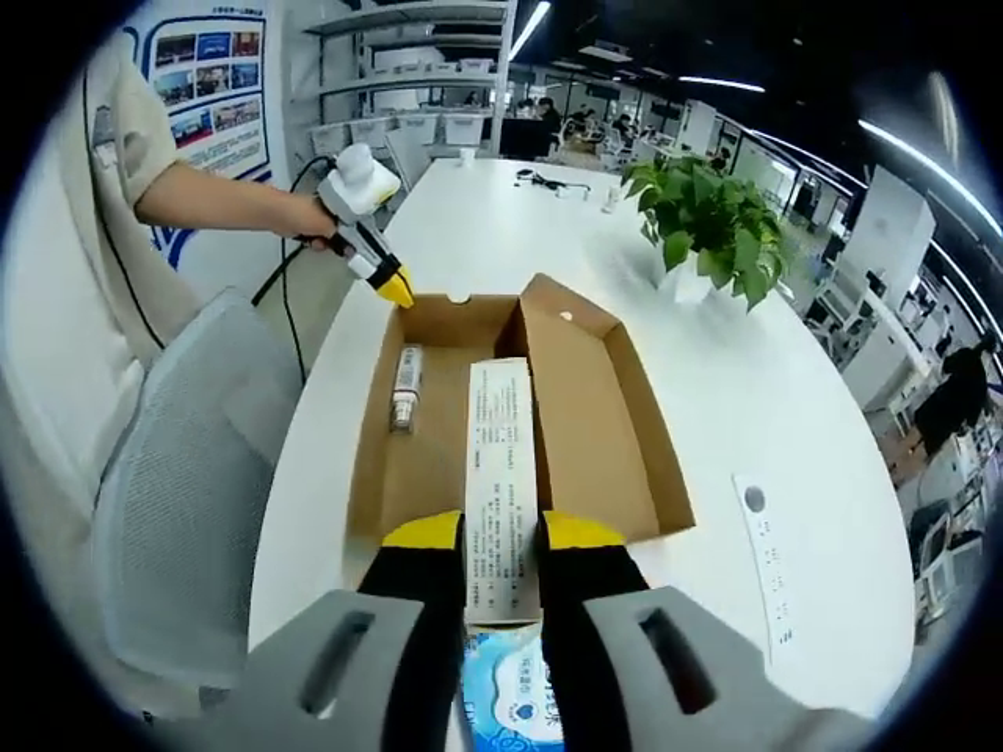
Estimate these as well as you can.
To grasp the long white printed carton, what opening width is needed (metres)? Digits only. 0.027
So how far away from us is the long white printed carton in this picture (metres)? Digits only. 0.121
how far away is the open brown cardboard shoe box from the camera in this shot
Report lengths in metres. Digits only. 0.373
